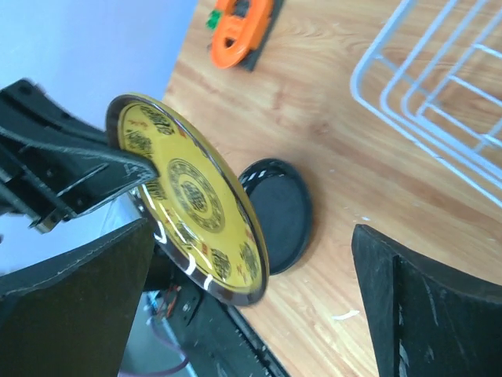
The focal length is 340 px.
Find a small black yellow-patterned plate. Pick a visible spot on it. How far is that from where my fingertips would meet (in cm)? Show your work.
Where the fingertips would meet: at (251, 227), depth ≈ 14.9 cm
Small black yellow-patterned plate: at (198, 206), depth ≈ 22.4 cm
Ahead = object depth − fingertip depth = 22.4 − 14.9 = 7.5 cm
Right of the fingertips ≈ -3.8 cm
Down from the fingertips ≈ -0.5 cm
Total distance = √(ahead² + right² + down²) = √(7.5² + (-3.8)² + (-0.5)²) = 8.4 cm
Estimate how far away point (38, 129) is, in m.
0.229
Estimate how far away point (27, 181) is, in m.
0.239
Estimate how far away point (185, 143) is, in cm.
19.0
